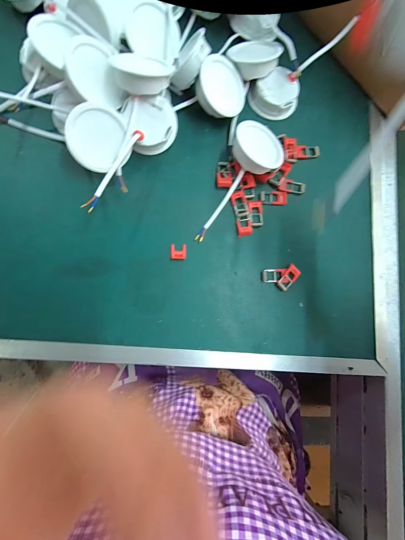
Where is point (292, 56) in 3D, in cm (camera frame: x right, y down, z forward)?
(11.9, -28.1, 33.7)

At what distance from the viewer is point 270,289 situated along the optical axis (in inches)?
13.35

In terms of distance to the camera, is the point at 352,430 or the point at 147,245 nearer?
the point at 147,245

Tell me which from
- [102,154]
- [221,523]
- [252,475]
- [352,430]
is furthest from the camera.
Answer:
[352,430]

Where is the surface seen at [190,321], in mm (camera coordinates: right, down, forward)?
(-15, 65, 324)

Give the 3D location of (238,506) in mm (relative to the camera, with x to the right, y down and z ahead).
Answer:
(28, 180, 195)

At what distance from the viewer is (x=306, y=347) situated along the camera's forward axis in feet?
1.104

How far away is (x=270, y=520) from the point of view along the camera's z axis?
0.190 meters

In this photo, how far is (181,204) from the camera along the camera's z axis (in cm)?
34.0

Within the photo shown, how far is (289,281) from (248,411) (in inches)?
7.28

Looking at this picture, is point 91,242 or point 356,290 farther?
point 356,290

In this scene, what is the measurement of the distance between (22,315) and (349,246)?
0.435 meters

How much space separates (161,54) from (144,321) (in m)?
0.352

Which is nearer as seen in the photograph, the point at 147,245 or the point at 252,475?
the point at 252,475

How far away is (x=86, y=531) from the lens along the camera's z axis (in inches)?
7.16

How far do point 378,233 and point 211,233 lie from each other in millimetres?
242

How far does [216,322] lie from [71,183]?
0.256m

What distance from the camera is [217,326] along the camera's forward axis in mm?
327

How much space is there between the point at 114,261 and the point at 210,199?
0.490 feet

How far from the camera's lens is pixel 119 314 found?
1.018 ft

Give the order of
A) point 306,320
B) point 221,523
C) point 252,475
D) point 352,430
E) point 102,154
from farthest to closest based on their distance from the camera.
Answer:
1. point 352,430
2. point 306,320
3. point 102,154
4. point 252,475
5. point 221,523

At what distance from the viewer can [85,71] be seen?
0.929 ft

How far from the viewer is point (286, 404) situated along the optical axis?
1.372ft
